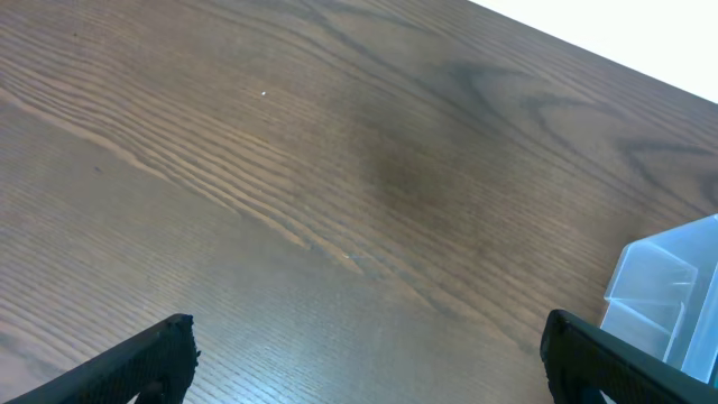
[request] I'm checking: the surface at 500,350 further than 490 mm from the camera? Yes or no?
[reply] No.
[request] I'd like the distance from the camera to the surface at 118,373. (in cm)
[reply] Around 6.7 cm.
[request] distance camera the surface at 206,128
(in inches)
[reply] The depth is 15.0 in.
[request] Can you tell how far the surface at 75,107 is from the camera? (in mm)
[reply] I'd say 380 mm.
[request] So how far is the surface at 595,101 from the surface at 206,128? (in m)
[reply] I get 0.436 m.
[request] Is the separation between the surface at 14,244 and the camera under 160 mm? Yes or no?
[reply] No.
